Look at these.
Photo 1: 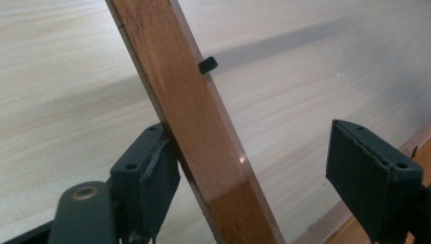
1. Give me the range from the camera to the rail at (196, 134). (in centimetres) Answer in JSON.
{"result_cm": 8.1}
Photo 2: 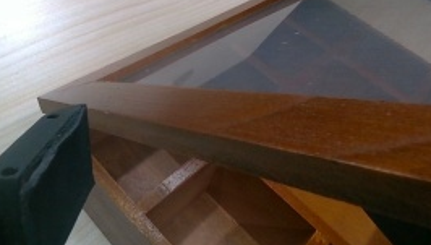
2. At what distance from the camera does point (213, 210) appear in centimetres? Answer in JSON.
{"result_cm": 21.3}
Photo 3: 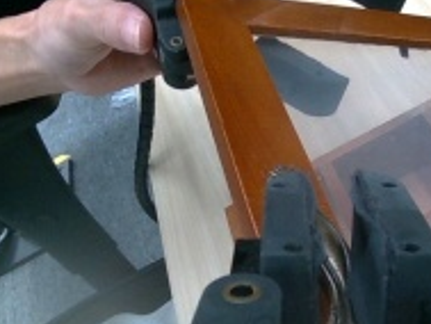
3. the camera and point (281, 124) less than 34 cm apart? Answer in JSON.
{"result": true}
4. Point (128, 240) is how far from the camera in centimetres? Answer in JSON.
{"result_cm": 154.5}
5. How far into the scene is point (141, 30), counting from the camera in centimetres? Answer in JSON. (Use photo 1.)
{"result_cm": 7.8}
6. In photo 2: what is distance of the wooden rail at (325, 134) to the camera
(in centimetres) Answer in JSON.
{"result_cm": 7.8}
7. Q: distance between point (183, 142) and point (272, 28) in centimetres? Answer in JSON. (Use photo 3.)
{"result_cm": 23.9}
